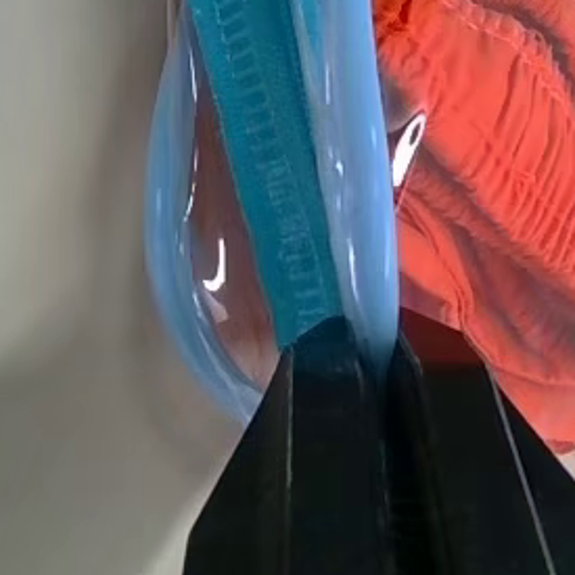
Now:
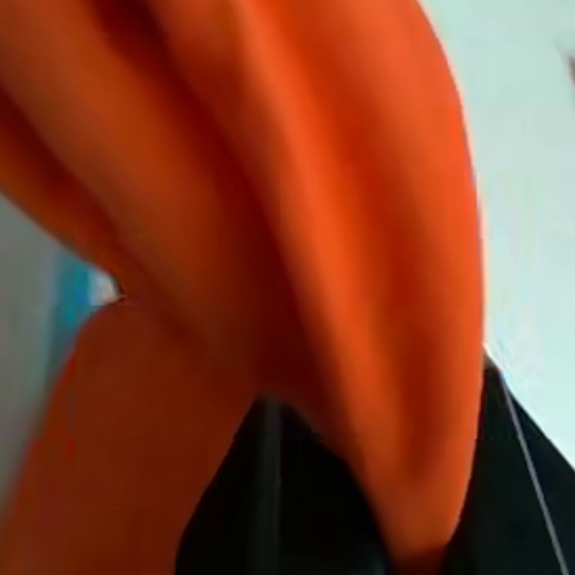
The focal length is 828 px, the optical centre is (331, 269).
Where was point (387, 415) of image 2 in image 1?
moved
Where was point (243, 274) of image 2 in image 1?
moved
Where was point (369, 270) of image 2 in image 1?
moved
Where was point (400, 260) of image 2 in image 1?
moved
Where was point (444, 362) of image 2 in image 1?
moved
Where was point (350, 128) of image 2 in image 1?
moved
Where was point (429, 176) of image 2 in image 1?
moved
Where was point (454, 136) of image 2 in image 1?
moved
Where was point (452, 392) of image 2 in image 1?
moved
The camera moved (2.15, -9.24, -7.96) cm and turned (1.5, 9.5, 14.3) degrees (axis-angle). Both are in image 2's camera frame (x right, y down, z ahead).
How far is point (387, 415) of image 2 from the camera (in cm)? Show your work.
Match in image 1: it moved, so can't triangulate
Depth by eye ≈ 6.3 cm
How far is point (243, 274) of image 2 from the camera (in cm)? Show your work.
Match in image 1: it moved, so can't triangulate
Depth by eye ≈ 6.8 cm
